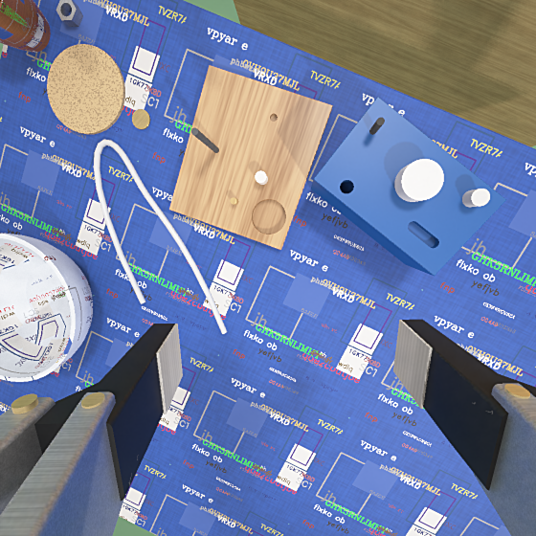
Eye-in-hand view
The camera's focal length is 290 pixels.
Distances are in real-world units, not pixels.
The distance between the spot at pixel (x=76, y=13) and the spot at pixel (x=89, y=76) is 6cm.
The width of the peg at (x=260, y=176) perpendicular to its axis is 1cm.
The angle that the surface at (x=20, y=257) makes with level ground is 47 deg.
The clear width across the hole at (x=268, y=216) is 4cm.
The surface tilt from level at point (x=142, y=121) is 0 deg.
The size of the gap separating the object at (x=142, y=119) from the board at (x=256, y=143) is 5cm.
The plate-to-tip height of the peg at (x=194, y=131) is 6cm.
